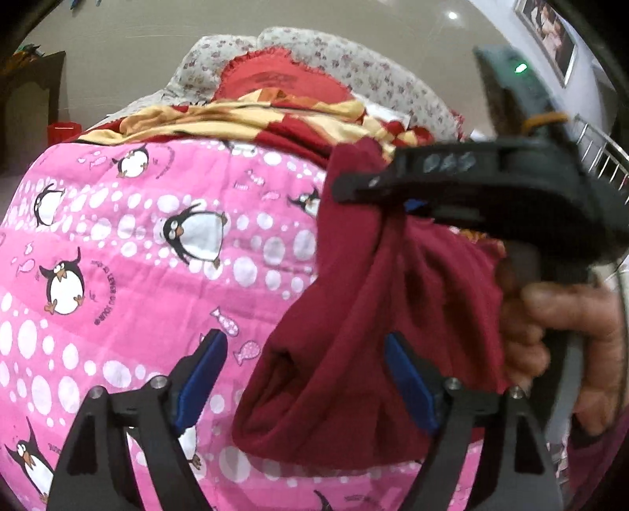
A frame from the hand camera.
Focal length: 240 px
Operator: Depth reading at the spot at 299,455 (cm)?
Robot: 10.4
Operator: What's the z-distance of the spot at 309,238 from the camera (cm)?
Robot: 19.3
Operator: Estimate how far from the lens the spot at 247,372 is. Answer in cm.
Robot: 14.2
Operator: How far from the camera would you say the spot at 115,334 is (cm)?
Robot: 11.0
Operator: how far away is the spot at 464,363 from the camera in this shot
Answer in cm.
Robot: 16.3
